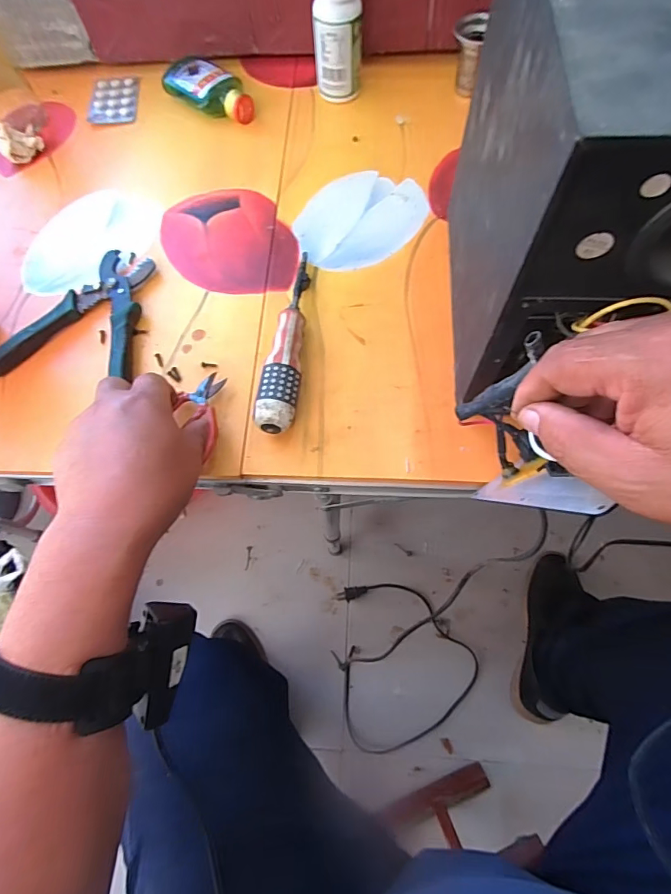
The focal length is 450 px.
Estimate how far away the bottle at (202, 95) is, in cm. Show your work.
Edge pixels: (168, 67), (254, 116)
Real size parallel to the image plane: about 11.4 cm
Apparent size = sqrt((254 - 168)^2 + (116 - 67)^2) = 99 px
Distance = focal length * real size / apparent size = 450 * 11.4 / 99 = 51.8 cm
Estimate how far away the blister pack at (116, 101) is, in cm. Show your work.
Edge pixels: (90, 101), (138, 101)
Real size parallel to the image plane: about 5.9 cm
Apparent size = 138 - 90 = 48 px
Distance = focal length * real size / apparent size = 450 * 5.9 / 48 = 55.3 cm
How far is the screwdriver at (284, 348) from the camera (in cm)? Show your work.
Edge pixels: (306, 253), (269, 434)
Real size parallel to the image plane: about 15.7 cm
Apparent size = sqrt((306 - 269)^2 + (434 - 253)^2) = 185 px
Distance = focal length * real size / apparent size = 450 * 15.7 / 185 = 38.2 cm
